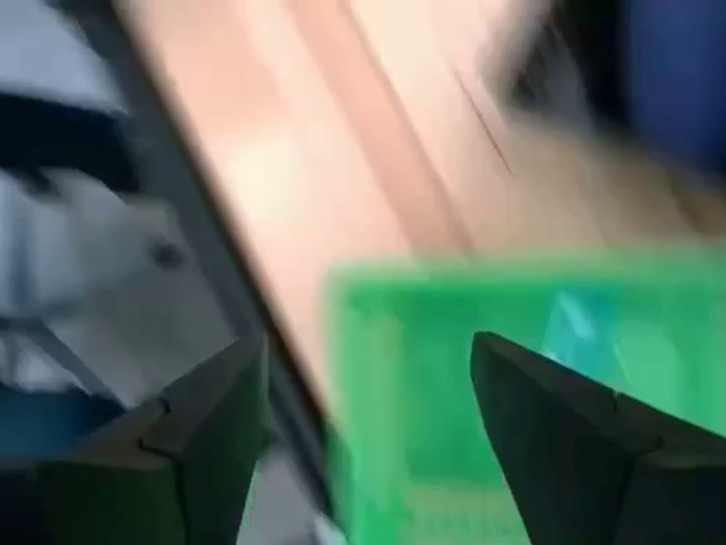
Operator: Quick one: point (572,397) nearer the lens than point (274,159)? Yes or no?
Robot: Yes.
Operator: What's the camera depth reading for point (214,442) (centimetres)?
Robot: 6.7
Operator: How much distance separates the camera from point (316,462) (centimetres)?
Robot: 23.6
Operator: Find the depth of point (366,93). (in centimetres)
Robot: 21.6
Operator: Estimate depth: point (566,336). (in centimetres)
Robot: 20.8
